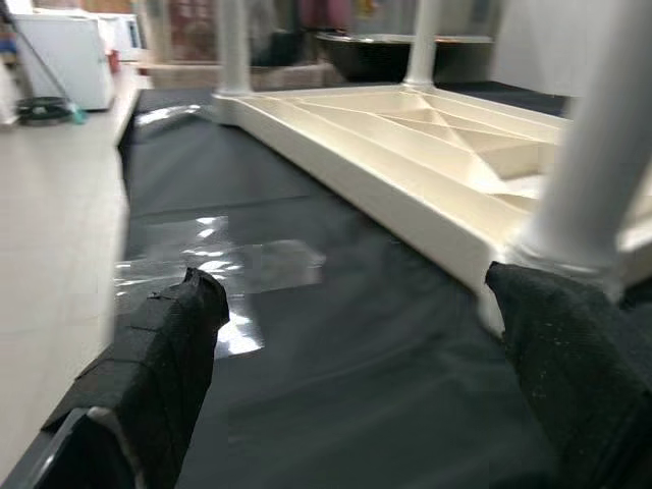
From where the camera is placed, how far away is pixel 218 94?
542 mm

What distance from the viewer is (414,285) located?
0.236m

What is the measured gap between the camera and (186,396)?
0.079 m

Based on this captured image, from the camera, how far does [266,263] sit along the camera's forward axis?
252mm

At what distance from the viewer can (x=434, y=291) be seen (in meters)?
0.232

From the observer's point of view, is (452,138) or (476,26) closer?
(452,138)

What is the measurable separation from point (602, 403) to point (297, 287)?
6.95 inches

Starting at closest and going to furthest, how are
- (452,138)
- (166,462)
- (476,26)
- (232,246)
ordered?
(166,462), (232,246), (452,138), (476,26)

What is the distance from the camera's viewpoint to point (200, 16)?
1034 mm

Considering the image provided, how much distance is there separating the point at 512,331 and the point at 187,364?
0.226ft

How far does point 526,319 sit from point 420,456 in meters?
0.084

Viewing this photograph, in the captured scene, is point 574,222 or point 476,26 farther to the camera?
point 476,26

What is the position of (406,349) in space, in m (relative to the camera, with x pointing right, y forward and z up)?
(0.035, 0.193, -0.049)

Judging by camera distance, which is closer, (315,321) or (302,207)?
(315,321)

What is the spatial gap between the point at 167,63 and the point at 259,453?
1.122 metres

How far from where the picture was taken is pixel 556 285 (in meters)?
0.080

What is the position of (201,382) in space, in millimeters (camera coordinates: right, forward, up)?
(-27, 86, -29)

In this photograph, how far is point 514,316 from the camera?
91mm

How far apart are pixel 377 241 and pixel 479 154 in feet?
0.441

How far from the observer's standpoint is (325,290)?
0.230m

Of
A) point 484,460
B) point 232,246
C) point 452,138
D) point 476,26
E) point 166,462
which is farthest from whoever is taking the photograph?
point 476,26

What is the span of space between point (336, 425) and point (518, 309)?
0.093 metres

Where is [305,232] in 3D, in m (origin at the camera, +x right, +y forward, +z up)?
(-0.017, 0.287, 0.008)
